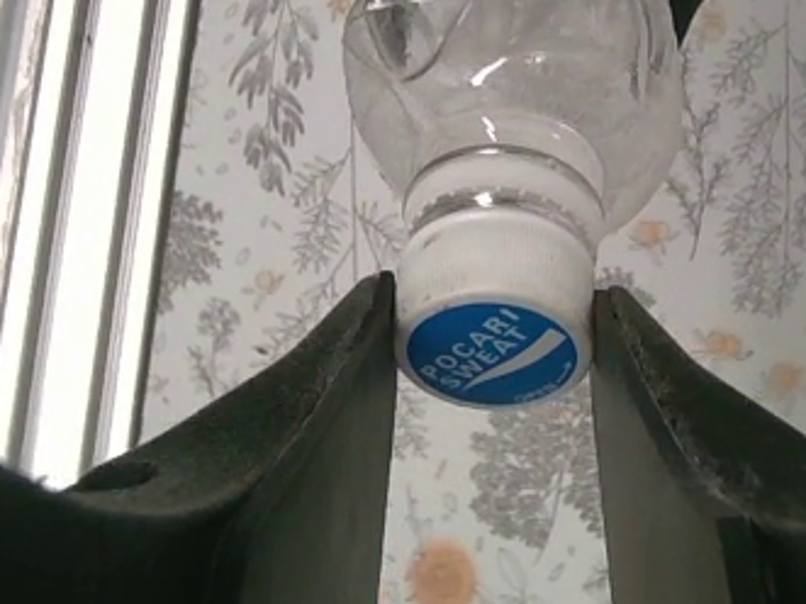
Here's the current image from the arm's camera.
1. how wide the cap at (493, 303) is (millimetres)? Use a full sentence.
The breadth of the cap at (493, 303) is about 28 mm.
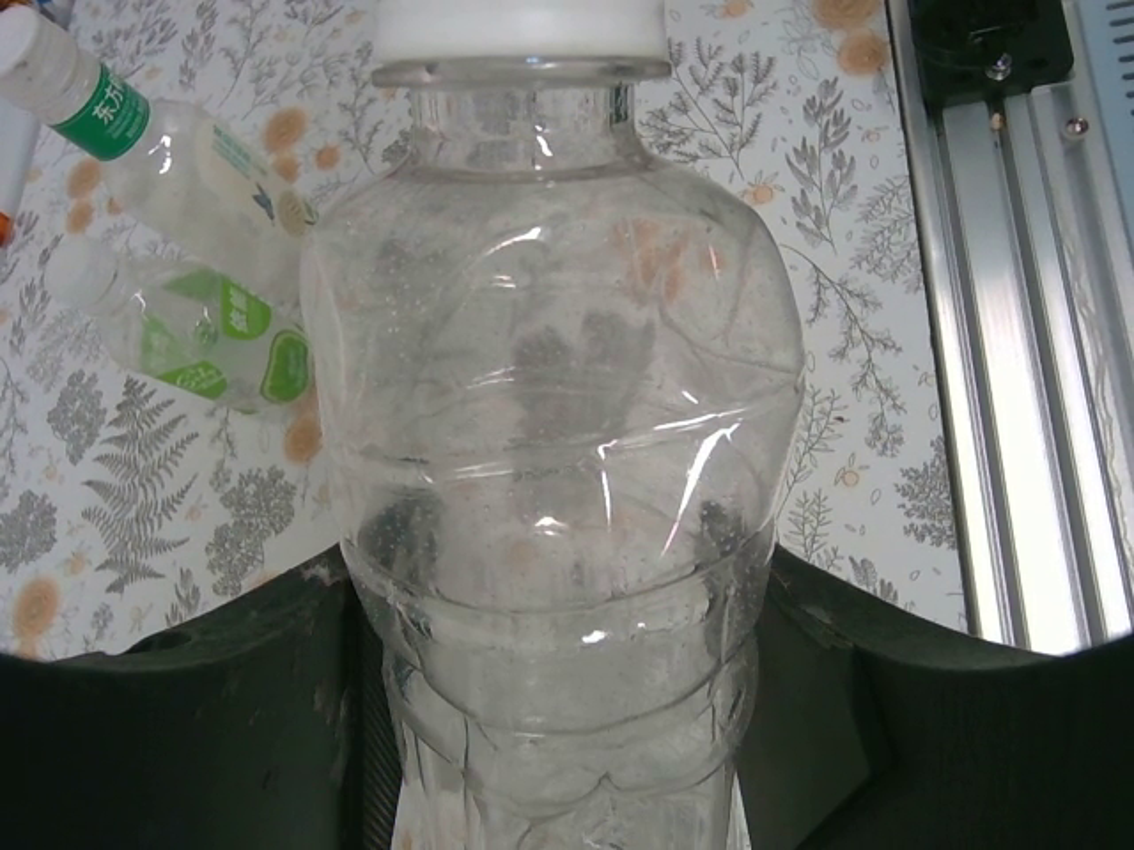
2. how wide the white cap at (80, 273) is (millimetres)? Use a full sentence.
The breadth of the white cap at (80, 273) is about 30 mm.
